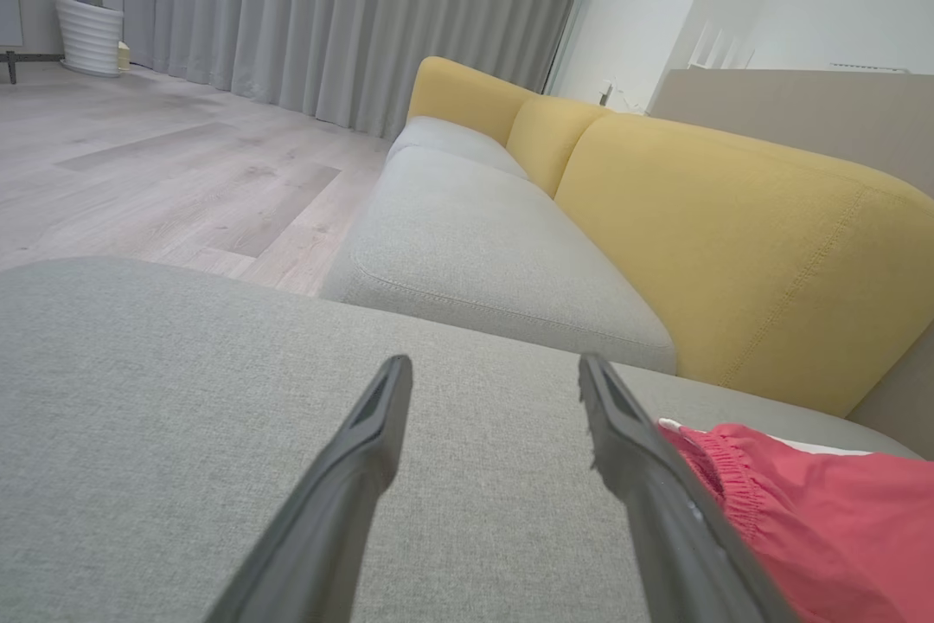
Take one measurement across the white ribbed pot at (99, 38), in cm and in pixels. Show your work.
Physical span ≈ 29.3 cm
Edges: (62, 38), (120, 38)
Span in pixels = 120 - 62 = 58 px
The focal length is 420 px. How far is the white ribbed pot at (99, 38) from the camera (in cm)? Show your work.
Distance from the camera = focal length × physical span / span in pixels = 420 × 29.3 / 58 = 212.2 cm
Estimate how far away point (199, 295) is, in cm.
34.6
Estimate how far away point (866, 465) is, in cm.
30.9
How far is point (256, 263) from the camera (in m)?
1.12
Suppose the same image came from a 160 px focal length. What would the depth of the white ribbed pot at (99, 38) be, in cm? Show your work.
Distance from the camera = focal length × physical span / span in pixels = 160 × 29.3 / 58 = 80.8 cm
